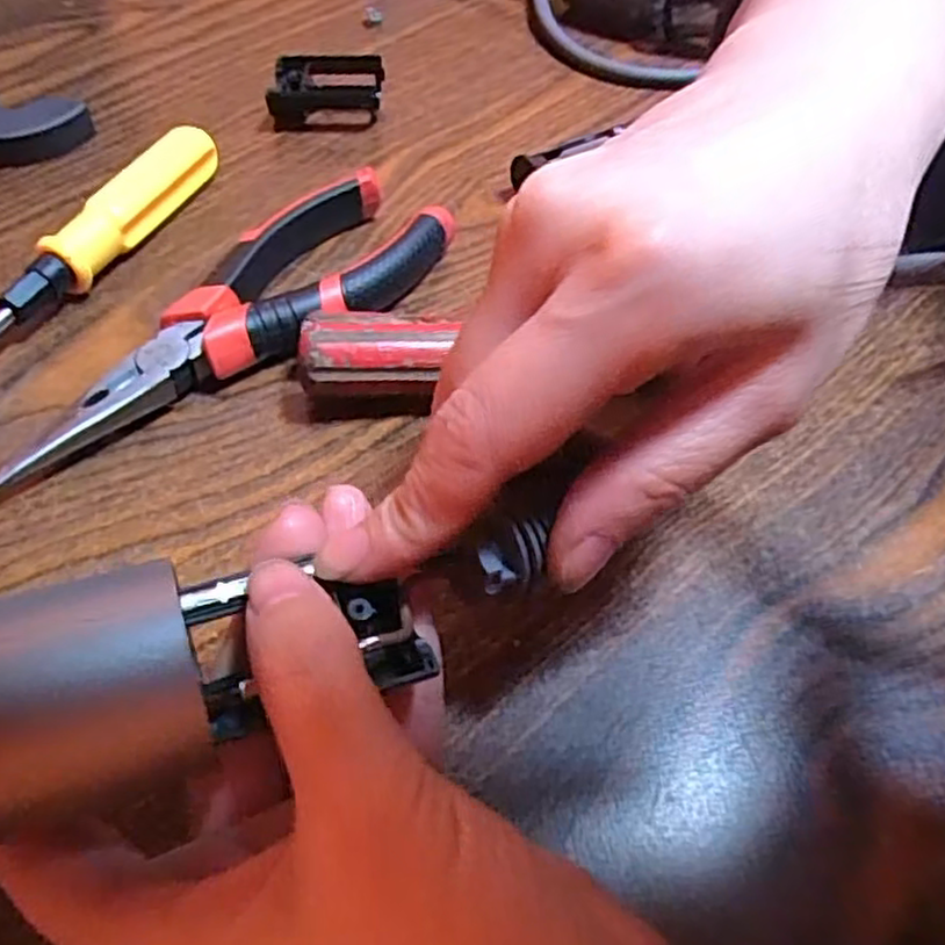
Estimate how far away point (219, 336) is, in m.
0.243
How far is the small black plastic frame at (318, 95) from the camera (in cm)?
33.3
